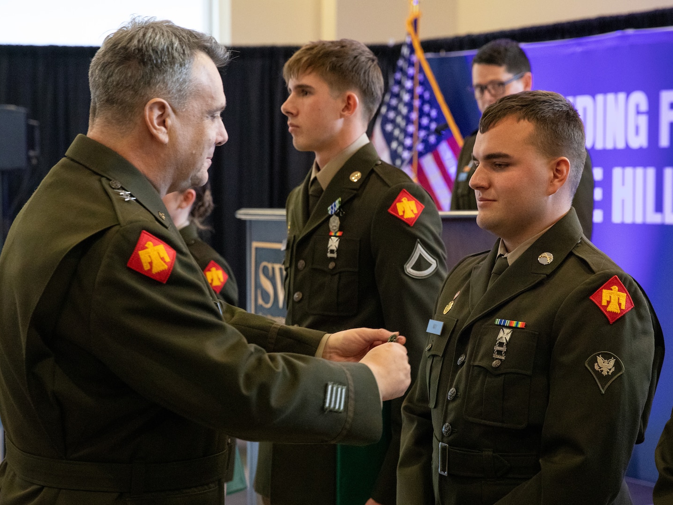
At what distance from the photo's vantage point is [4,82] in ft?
19.5

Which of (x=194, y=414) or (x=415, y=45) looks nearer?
(x=194, y=414)

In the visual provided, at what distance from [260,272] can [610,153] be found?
2.08 metres

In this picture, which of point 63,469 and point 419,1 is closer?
point 63,469

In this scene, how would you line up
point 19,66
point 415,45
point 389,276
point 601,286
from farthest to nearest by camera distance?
point 19,66 > point 415,45 > point 389,276 > point 601,286

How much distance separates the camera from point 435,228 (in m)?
2.28

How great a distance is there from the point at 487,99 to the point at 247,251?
1403mm

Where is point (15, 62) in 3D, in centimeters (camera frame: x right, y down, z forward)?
(-251, -149, 596)

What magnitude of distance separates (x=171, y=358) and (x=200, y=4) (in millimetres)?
5968

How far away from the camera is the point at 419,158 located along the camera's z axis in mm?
5355

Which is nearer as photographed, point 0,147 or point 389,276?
point 389,276

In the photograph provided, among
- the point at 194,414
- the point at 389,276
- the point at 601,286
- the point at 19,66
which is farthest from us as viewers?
the point at 19,66

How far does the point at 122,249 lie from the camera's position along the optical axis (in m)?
1.20

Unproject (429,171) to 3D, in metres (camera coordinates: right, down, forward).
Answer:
(0.64, -0.56, 5.31)

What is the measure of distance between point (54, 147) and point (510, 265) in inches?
203

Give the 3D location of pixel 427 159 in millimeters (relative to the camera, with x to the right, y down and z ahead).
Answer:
(632, -642, 5317)

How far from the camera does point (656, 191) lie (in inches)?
157

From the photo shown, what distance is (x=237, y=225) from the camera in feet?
20.8

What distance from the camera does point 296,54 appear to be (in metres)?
2.52

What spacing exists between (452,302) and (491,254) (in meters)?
0.15

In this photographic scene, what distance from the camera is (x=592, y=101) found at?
4.25m

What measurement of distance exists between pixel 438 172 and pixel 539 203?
356 centimetres

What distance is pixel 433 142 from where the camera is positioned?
5.24 metres
